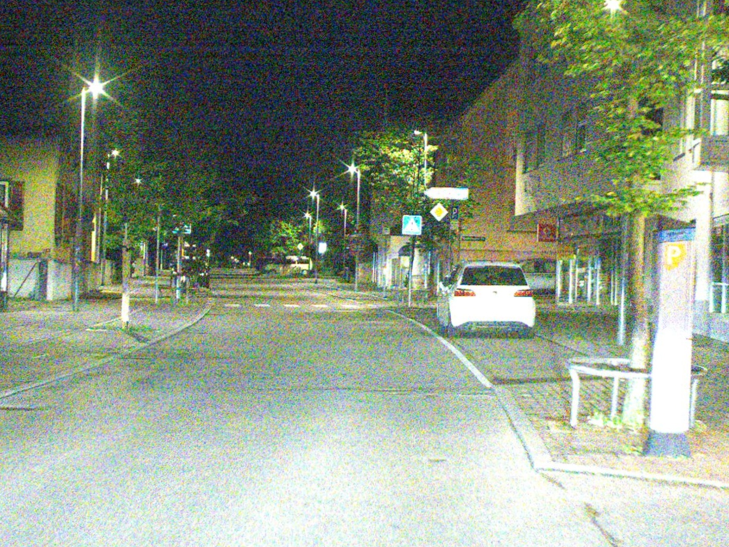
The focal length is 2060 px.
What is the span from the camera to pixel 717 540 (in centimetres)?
1186

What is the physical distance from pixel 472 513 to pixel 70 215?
168 ft

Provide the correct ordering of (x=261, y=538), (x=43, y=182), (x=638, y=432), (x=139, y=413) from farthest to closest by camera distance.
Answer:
(x=43, y=182), (x=139, y=413), (x=638, y=432), (x=261, y=538)

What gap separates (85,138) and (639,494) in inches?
2177

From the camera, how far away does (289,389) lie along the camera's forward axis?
82.1ft

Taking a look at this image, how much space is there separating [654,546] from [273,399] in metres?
11.9

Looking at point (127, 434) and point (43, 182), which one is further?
point (43, 182)

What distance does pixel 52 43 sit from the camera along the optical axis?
6613cm

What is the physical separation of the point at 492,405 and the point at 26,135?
1696 inches

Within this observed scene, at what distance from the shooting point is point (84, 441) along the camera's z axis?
17.6 metres

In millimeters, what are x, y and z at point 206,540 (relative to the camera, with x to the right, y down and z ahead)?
(-902, 1508, 11703)

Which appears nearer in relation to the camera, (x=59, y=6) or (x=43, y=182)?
(x=43, y=182)

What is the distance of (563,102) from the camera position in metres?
63.8

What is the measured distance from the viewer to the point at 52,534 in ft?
39.2

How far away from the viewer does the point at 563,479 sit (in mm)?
14929

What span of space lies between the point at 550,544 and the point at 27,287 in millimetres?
52672

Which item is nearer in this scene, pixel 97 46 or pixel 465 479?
pixel 465 479

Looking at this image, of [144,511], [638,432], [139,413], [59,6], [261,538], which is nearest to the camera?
[261,538]

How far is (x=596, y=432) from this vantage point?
18211 mm

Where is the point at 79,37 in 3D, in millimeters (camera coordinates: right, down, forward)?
(-9197, -7556, 66390)

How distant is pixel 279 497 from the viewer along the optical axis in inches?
545

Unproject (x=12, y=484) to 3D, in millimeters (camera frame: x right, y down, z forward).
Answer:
(-2471, 1466, 14438)

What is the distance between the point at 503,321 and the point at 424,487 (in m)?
26.8
